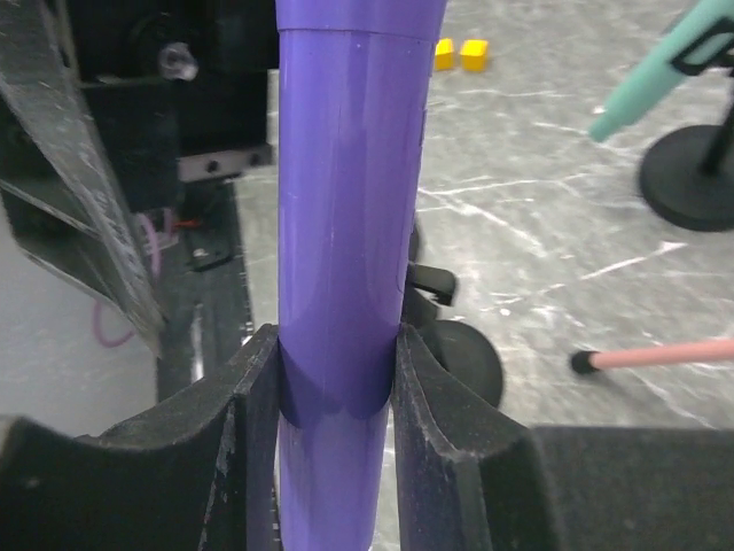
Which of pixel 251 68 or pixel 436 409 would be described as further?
pixel 251 68

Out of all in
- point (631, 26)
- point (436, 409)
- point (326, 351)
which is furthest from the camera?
point (631, 26)

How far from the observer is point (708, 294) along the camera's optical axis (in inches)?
17.32

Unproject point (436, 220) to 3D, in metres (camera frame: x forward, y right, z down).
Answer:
(0.542, 0.075, -0.059)

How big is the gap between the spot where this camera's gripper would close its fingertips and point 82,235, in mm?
92

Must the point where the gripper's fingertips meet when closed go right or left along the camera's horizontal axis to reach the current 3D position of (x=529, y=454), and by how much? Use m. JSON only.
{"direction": "right", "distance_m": 0.021}

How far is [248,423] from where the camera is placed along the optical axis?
0.093 meters

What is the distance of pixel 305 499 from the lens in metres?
0.145

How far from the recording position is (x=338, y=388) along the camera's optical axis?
0.420 feet

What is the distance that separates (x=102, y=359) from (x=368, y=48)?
58.4cm

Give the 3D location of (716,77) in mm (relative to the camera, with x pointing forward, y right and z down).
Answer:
(529, 371, -210)

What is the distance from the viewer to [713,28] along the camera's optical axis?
32.5cm

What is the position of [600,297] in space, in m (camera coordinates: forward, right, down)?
(0.463, 0.215, 0.021)

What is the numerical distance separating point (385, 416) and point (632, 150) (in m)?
0.490

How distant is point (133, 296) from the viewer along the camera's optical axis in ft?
0.445

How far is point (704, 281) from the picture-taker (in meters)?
0.445

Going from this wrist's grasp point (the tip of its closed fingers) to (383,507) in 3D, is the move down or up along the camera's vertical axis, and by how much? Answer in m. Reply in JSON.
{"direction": "down", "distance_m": 0.184}

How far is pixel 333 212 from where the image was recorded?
0.361ft

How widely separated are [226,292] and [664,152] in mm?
482

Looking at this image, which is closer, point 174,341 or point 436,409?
point 436,409

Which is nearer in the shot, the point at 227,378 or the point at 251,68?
the point at 227,378

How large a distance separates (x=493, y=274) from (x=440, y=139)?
0.186 m

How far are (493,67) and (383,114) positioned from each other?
1.898ft

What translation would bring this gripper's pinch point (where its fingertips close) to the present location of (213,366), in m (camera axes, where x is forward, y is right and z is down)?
(0.381, -0.156, 0.080)

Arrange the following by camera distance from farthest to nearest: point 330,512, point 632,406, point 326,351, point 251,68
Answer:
1. point 632,406
2. point 251,68
3. point 330,512
4. point 326,351

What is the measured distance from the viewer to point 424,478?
0.074 metres
